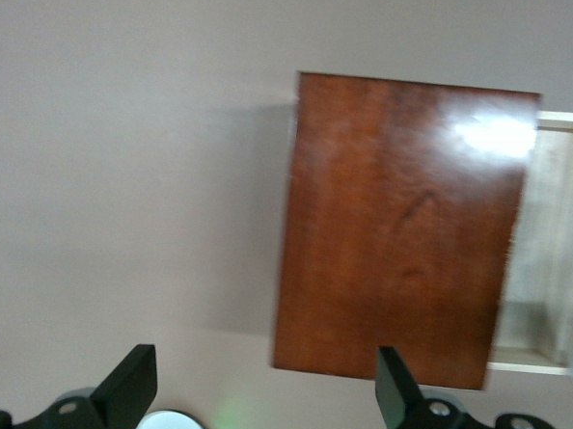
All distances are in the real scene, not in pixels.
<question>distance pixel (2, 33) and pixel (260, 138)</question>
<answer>46.7 cm</answer>
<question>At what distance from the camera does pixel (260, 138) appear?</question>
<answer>62.3 cm</answer>
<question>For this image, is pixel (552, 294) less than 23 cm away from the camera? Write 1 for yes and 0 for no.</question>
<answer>0</answer>
